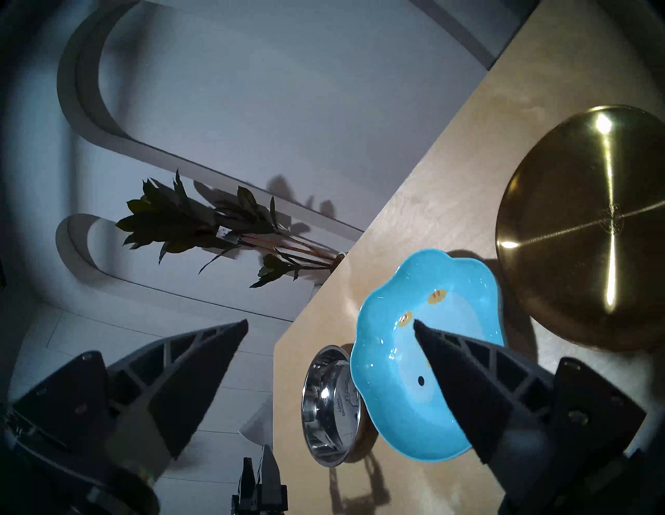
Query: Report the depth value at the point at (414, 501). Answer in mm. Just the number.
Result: 248
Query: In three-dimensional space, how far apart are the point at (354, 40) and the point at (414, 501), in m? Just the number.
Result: 1.493
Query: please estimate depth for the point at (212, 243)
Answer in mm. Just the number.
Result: 1396
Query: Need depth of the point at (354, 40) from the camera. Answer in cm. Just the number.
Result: 101.9
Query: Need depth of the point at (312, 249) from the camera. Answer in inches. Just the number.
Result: 68.0
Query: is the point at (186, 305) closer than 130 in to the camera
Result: yes
